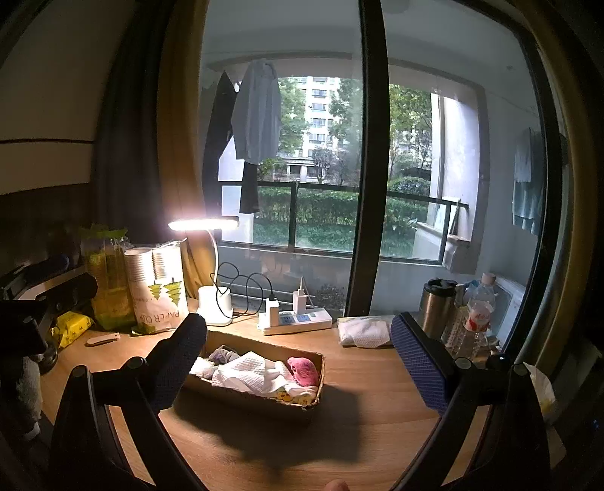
> Does the spot at (x=437, y=297) lie farther from the camera than the spot at (x=295, y=212)? (Y/N)
N
> Is it the spot at (x=348, y=385) or the spot at (x=265, y=384) that's closer to the camera?
spot at (x=265, y=384)
> how far away is the spot at (x=114, y=348) from the camera in this shot
Answer in centimetres. Digits only.
37.6
> Depth of the spot at (x=185, y=285) from the viewer (centimetres)? Digits only.
66.3
> i need the depth for the spot at (x=280, y=217)
Answer in centimetres. Digits only.
72.0
